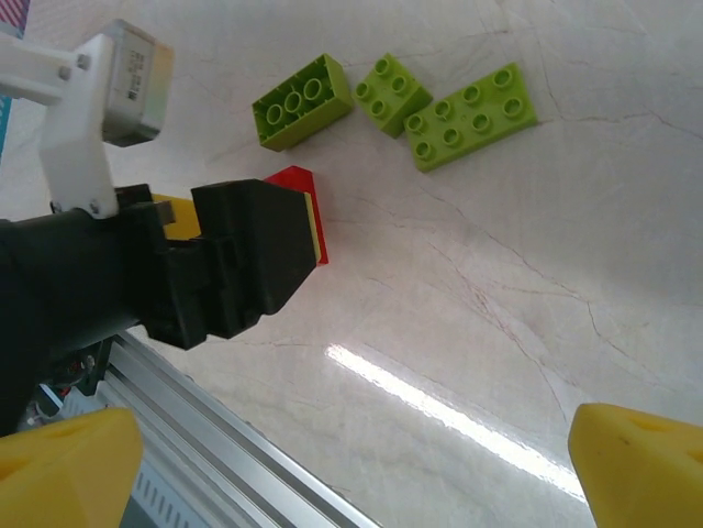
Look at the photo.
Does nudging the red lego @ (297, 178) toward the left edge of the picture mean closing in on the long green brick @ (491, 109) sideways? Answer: no
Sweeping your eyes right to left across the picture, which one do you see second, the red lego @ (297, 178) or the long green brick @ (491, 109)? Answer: the red lego
